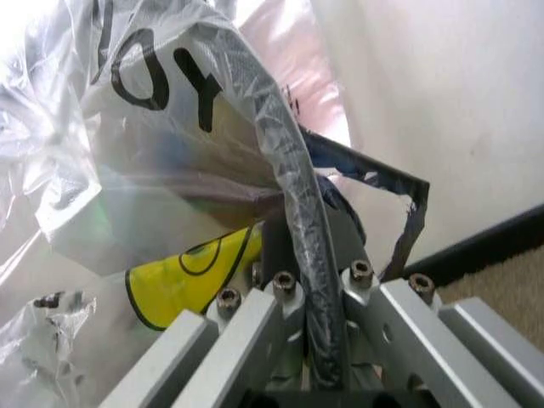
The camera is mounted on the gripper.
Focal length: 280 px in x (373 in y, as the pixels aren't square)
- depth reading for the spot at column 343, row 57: 0.36 m
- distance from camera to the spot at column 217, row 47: 0.10 m
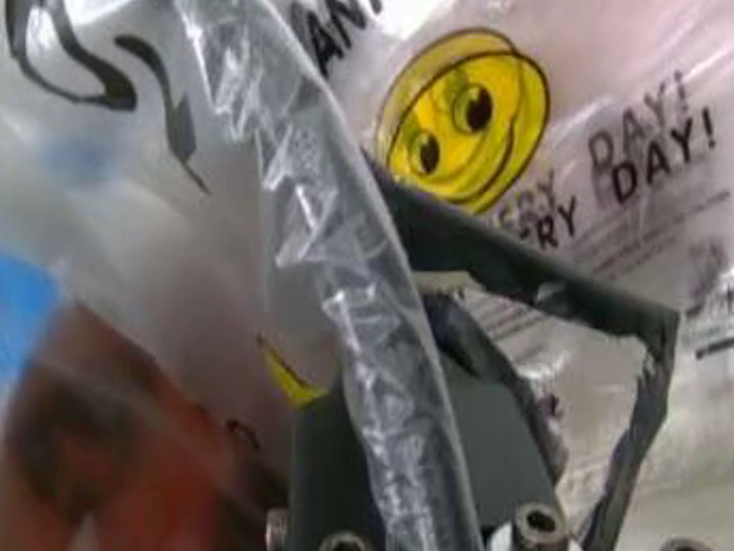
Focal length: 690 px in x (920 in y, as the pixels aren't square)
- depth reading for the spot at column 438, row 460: 0.09 m
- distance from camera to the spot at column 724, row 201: 0.33 m
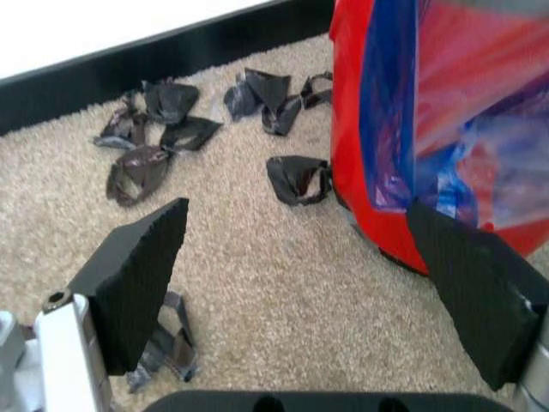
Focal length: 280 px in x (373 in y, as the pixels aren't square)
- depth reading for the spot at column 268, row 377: 0.19 m
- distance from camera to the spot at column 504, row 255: 0.08 m
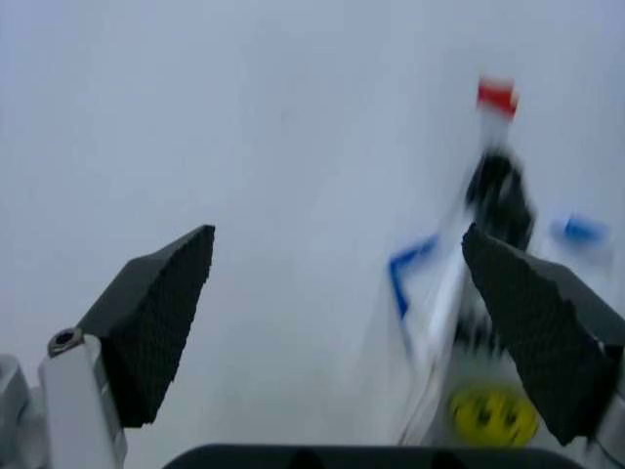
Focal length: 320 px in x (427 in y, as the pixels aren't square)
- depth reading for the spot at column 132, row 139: 0.37 m
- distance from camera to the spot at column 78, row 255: 0.37 m
